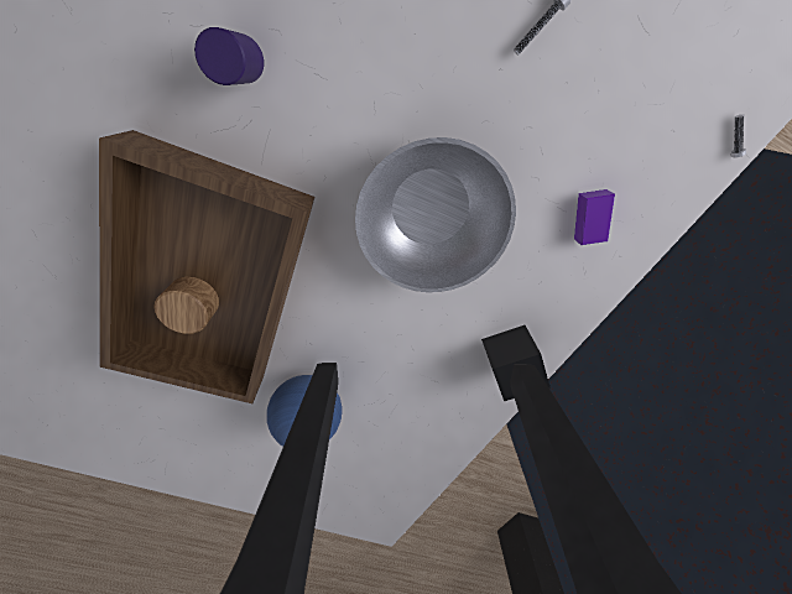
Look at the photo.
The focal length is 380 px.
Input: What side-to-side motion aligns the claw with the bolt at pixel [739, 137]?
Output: Right by 22.4 centimetres
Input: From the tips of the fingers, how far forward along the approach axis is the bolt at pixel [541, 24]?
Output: 18.2 centimetres
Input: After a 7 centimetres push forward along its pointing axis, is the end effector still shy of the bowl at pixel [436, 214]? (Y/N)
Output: Y
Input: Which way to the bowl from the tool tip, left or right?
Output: Right
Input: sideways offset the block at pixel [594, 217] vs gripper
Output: Right by 13.5 centimetres
